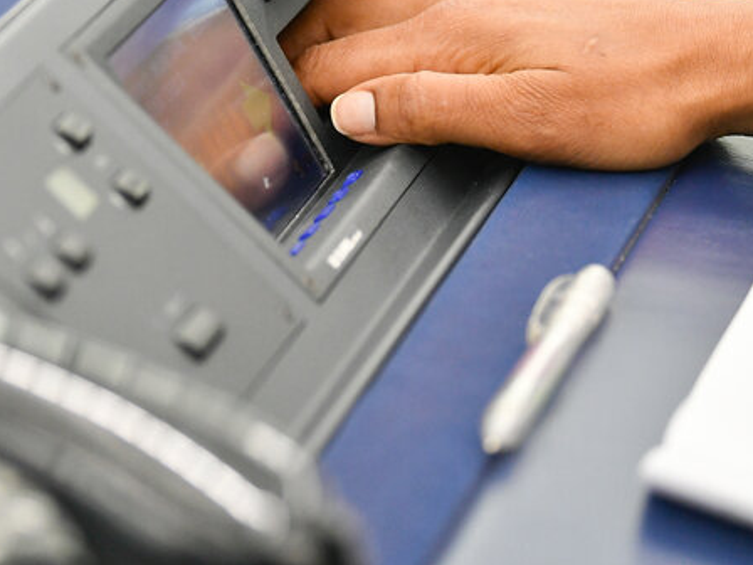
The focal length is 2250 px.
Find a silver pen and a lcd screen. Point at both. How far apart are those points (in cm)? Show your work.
Silver pen: at (547, 353), depth ≈ 82.6 cm
Lcd screen: at (221, 101), depth ≈ 89.6 cm
Difference in the image plane ≈ 15.0 cm
Depth difference = 89.6 − 82.6 = 7.0 cm
Straight-line distance = √(difference in the image plane² + depth difference²) = √(15.0² + 7.0²) = 16.6 cm
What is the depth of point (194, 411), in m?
0.69
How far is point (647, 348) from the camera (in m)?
0.85
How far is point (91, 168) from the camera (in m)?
0.81
